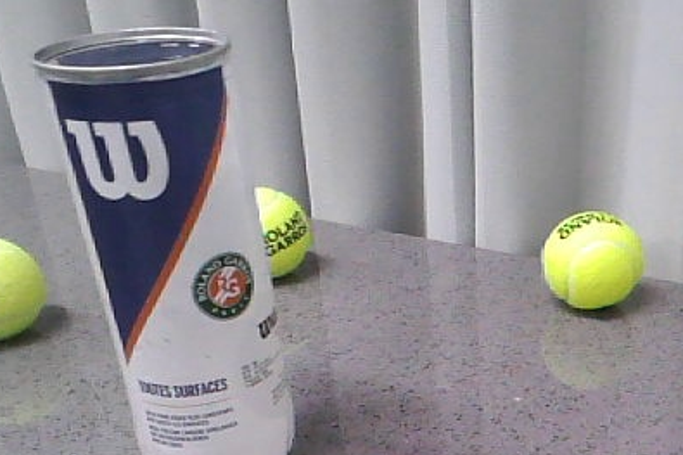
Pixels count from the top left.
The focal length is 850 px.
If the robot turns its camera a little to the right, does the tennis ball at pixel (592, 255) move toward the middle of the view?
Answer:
yes
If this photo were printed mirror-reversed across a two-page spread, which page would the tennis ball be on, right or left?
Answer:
left
